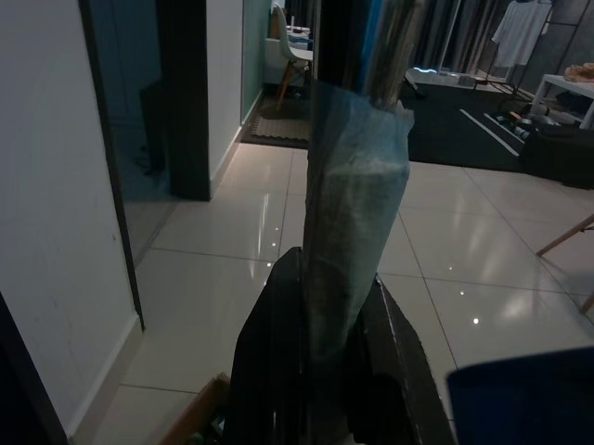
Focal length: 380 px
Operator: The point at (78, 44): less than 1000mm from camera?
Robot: yes
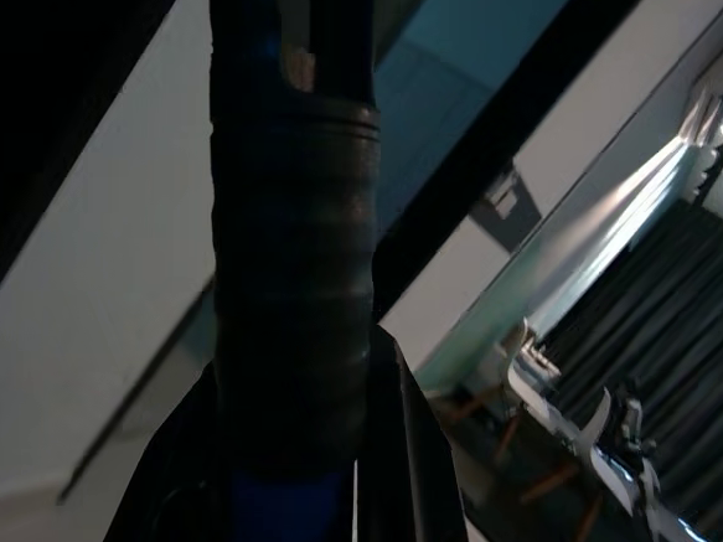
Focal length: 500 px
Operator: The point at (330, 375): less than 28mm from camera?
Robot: no
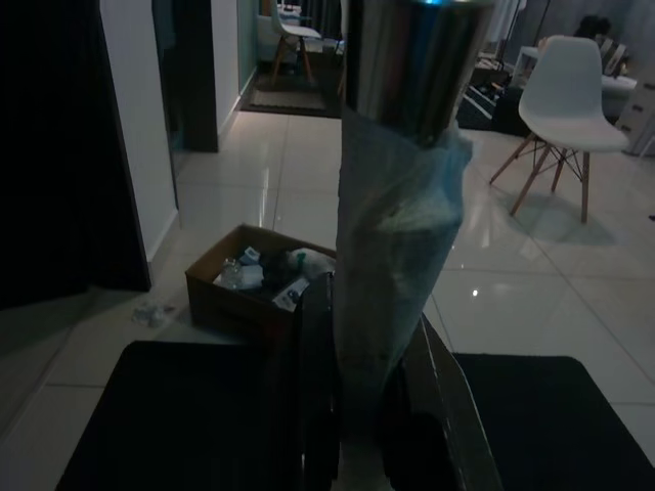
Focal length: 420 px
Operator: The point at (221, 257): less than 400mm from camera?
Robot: no
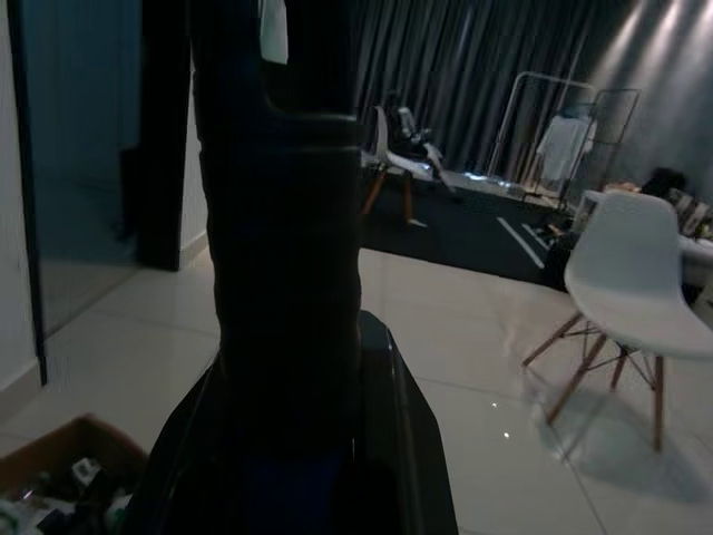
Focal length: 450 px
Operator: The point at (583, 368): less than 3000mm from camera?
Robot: yes
